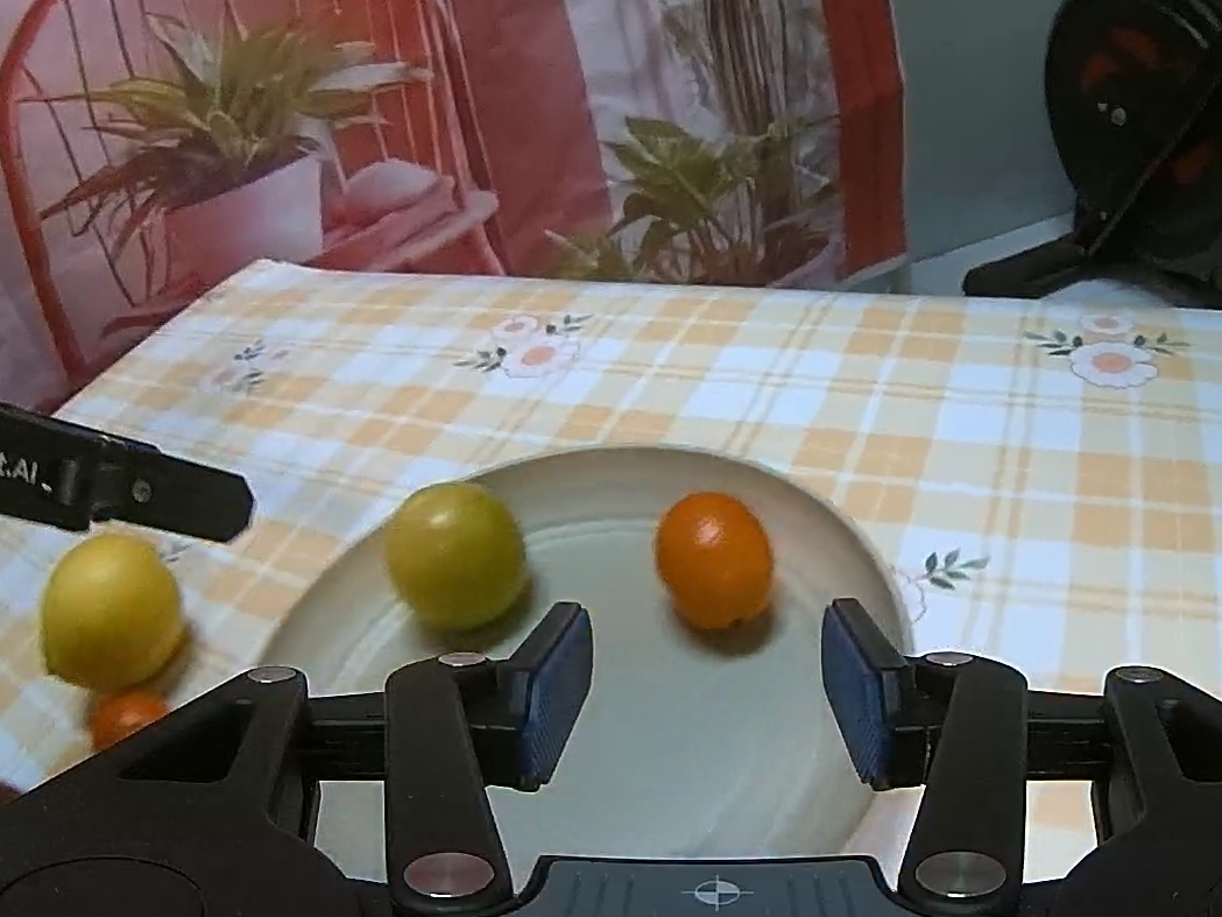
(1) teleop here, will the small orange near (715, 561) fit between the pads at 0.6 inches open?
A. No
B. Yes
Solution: A
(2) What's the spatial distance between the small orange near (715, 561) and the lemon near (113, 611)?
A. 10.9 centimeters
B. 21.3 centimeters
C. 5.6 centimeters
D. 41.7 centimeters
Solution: B
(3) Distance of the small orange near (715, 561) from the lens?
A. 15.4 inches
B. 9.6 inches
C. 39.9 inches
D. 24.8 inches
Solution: B
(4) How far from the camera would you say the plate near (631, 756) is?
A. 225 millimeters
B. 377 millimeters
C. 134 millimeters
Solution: A
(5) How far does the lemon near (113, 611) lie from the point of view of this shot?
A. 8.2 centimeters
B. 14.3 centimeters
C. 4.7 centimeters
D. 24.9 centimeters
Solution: D
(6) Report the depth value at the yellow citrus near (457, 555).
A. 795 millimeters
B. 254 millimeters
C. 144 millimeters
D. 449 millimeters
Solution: B
